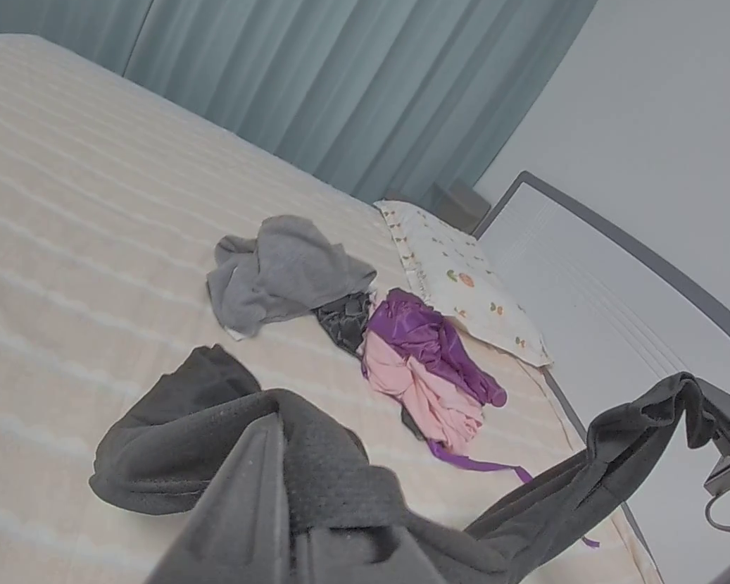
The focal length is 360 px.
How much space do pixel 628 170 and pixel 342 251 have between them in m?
1.016

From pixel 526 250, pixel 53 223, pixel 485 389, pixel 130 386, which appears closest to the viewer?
pixel 130 386

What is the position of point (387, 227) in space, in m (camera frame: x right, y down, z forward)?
(0.082, -0.226, 1.281)

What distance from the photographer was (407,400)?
0.551 meters

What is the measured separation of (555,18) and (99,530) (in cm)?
211.5

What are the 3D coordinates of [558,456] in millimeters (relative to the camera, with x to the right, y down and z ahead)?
(420, 354, 734)

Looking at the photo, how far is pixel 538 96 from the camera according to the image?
1522 mm

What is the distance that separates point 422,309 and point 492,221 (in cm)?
100.4

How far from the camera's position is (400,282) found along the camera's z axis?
94.6cm

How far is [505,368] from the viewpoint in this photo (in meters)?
0.907

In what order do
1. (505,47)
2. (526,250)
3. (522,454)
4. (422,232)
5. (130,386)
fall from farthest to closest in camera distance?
(505,47), (526,250), (422,232), (522,454), (130,386)

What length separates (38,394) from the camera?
0.767 ft

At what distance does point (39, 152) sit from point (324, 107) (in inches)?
47.62

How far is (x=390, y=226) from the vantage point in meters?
1.247

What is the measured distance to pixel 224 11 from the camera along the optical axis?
112.2cm

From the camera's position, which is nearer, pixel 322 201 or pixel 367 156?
pixel 322 201

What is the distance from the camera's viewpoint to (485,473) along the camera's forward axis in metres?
0.549

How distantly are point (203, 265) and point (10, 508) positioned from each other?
399 mm

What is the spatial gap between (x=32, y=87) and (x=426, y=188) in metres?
1.623

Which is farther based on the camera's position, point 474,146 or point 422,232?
point 474,146

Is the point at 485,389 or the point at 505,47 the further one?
the point at 505,47

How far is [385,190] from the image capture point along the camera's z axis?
1729 millimetres

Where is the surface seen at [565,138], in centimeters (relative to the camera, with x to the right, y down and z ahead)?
(81.6, -57.2, 130.4)
